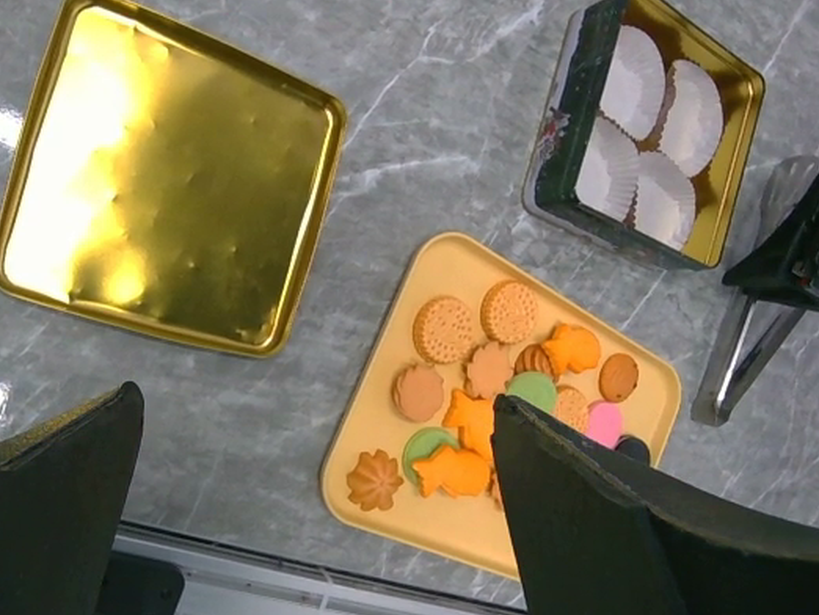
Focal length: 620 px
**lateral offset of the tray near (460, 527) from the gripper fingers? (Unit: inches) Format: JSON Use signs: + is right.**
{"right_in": 3.9}

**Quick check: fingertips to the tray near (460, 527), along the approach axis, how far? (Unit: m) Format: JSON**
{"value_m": 0.104}

